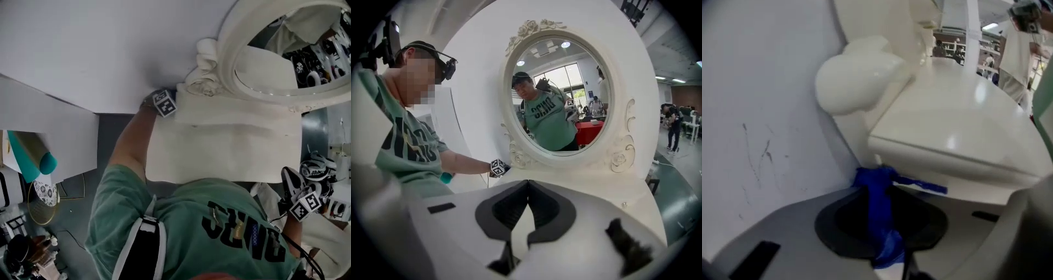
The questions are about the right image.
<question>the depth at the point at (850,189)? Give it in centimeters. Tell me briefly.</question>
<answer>9 cm, roughly.</answer>
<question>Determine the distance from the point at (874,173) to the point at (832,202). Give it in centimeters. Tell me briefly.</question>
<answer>Around 5 cm, point to point.</answer>
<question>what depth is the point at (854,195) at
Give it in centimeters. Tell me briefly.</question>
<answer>Depth: 8 cm.</answer>
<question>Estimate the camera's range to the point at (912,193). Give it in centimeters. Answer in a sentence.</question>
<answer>It's roughly 8 cm from the lens.</answer>
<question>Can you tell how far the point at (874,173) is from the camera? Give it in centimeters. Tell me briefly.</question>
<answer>10 cm.</answer>
